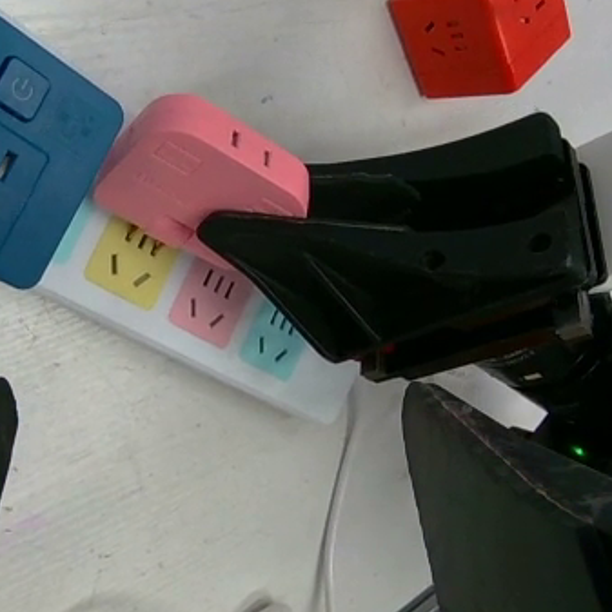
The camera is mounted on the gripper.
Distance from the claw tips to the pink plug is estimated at 4 inches.
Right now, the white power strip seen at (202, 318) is 6 inches from the gripper tips.
